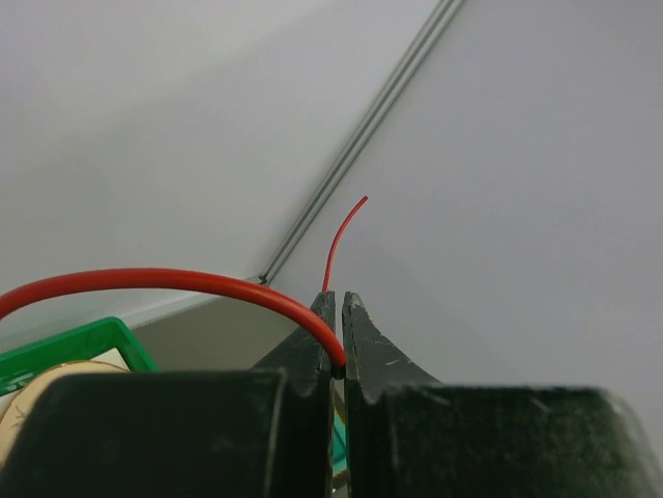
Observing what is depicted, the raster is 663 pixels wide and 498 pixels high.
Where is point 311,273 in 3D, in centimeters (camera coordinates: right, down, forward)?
(-6.5, 6.1, 104.0)

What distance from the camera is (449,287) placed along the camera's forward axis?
2.811ft

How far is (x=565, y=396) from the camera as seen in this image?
0.032 metres

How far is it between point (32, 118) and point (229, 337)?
1.867 ft

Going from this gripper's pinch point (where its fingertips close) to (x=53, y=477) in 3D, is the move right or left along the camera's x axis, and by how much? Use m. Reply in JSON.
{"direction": "left", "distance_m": 0.022}

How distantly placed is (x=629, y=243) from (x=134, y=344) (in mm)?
849

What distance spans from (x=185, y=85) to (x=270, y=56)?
0.136m

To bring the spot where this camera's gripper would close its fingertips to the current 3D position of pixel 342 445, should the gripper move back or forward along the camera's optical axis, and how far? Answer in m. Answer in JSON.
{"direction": "back", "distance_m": 0.039}

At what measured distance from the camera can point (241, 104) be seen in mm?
599

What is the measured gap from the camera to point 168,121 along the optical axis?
0.525 meters

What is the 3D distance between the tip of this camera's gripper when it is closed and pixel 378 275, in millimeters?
798

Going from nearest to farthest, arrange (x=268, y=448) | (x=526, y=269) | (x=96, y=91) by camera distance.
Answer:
(x=268, y=448), (x=96, y=91), (x=526, y=269)

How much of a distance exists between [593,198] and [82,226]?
0.809m

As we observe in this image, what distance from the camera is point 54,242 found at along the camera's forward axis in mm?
529

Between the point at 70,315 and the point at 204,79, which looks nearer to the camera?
the point at 204,79

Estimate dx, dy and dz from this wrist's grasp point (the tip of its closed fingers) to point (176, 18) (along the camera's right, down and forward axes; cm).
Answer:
(-17.5, -27.0, 28.6)

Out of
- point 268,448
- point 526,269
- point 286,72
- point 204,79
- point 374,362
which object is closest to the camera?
point 268,448

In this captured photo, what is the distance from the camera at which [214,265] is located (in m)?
0.879

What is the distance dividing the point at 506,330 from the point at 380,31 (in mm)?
615

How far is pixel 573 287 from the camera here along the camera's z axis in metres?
0.734

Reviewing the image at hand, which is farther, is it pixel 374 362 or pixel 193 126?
pixel 193 126

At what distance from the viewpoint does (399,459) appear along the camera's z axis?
0.031m

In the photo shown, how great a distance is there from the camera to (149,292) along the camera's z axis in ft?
2.541

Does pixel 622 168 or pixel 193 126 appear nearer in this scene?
pixel 193 126

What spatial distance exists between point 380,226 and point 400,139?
7.67 inches

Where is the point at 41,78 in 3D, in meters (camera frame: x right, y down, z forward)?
(-0.282, -0.164, 0.383)

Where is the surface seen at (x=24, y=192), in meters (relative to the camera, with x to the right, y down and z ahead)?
(-0.352, -0.064, 0.451)
